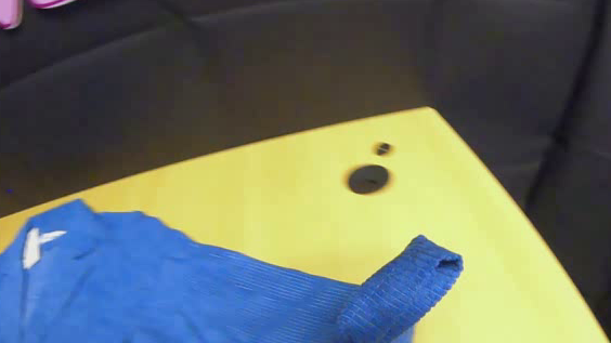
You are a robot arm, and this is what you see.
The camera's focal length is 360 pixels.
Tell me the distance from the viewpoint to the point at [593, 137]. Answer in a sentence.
The camera is separated from the point at [593, 137] by 494 millimetres.
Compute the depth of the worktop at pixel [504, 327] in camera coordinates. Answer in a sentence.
The z-distance from the camera to the worktop at pixel [504, 327] is 212 millimetres.
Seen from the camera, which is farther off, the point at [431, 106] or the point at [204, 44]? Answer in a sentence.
As for the point at [431, 106] and the point at [204, 44], the farther away is the point at [431, 106].
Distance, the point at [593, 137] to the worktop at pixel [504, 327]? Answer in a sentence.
The direct distance between the point at [593, 137] and the worktop at pixel [504, 327] works out to 531 millimetres.
